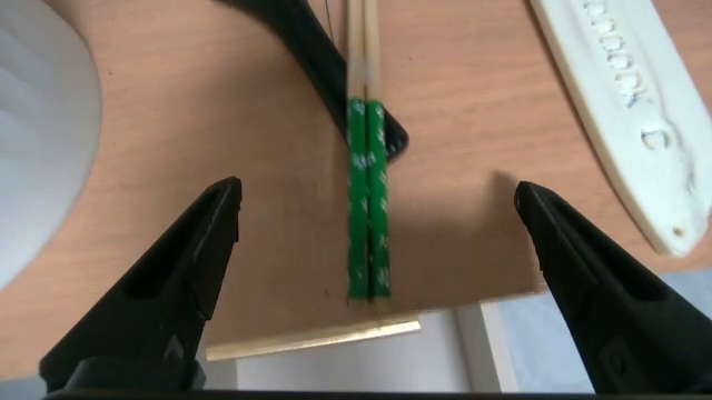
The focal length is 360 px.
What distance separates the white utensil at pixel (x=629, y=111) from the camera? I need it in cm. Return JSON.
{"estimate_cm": 14.6}
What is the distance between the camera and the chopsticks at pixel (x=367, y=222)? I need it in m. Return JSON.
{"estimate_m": 0.128}
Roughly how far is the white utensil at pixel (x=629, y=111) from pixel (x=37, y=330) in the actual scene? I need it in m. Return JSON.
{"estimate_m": 0.243}
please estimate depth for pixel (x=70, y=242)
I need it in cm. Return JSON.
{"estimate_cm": 14.5}
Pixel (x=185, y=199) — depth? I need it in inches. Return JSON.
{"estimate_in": 5.9}
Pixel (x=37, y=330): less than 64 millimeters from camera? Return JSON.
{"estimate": false}
